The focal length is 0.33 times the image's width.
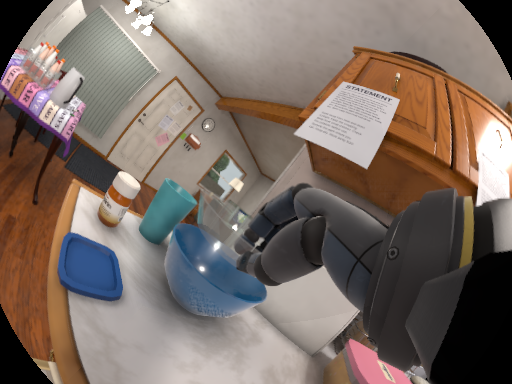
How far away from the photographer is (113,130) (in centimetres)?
214.8

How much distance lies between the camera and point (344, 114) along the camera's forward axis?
0.366 meters

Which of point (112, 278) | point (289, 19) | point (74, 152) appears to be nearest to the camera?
point (112, 278)

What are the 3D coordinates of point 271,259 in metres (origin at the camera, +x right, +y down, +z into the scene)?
(0.008, 0.034, 0.081)

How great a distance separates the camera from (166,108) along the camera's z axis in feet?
8.893

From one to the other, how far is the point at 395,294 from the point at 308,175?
715 millimetres

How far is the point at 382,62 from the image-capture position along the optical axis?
40.6cm

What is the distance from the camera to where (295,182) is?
28.21 inches

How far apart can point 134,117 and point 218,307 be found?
11.333 ft

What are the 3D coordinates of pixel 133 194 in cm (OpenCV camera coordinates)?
(-16.1, 0.3, 18.1)

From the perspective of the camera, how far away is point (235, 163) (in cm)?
474.0

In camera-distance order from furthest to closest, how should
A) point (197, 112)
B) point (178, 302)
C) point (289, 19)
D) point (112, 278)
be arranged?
point (197, 112) > point (289, 19) > point (178, 302) > point (112, 278)

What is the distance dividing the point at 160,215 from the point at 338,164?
54.1cm

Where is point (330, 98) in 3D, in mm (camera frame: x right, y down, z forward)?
(220, -277, 411)

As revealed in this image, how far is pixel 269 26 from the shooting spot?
1.076 meters

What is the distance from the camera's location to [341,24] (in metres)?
0.693

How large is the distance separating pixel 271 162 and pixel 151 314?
14.938 ft

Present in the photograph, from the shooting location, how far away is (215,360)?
0.352 ft

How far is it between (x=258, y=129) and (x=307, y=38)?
2.616 meters

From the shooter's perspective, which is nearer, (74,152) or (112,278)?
(112,278)

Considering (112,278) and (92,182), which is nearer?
(112,278)

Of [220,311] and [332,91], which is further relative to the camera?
[332,91]

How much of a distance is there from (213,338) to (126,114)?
3474 mm
